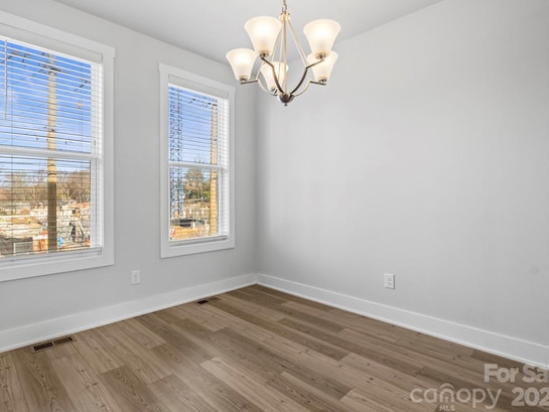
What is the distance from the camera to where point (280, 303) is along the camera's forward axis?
3.39 metres

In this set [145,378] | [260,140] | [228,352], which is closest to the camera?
[145,378]

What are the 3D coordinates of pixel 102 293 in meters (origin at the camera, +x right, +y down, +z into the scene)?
(-1.56, 0.79, 2.82)

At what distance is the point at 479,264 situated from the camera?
8.04ft

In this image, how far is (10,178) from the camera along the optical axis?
7.74 feet

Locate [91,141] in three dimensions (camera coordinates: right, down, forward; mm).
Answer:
(-1624, -569, 2772)

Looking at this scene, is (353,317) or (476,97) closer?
(476,97)

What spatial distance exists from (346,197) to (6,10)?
10.4ft

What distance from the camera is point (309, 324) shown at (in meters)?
2.84

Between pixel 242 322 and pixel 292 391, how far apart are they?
108 centimetres

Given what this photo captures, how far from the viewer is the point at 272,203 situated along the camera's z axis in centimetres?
396

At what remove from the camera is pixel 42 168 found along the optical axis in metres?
2.52

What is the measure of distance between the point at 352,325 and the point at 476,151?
1740mm

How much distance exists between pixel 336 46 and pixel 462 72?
1.27 meters

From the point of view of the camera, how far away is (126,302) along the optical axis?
297 centimetres

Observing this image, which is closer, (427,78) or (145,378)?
(145,378)

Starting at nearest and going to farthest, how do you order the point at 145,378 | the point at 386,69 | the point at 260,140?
1. the point at 145,378
2. the point at 386,69
3. the point at 260,140

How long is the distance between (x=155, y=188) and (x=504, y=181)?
2.98 m

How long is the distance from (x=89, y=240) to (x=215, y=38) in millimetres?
2273

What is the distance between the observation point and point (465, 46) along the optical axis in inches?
98.0

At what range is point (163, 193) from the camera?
3232 mm

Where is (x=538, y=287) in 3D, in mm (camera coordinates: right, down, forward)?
(1807, 561, 2227)

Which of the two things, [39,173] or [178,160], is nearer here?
[39,173]
